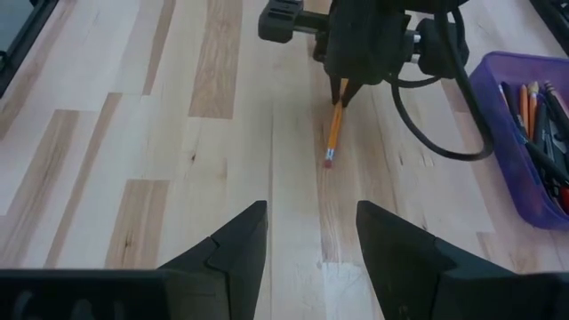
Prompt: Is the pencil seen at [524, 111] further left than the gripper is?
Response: No.

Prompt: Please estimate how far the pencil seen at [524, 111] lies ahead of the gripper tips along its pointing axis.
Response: 10.2 in.

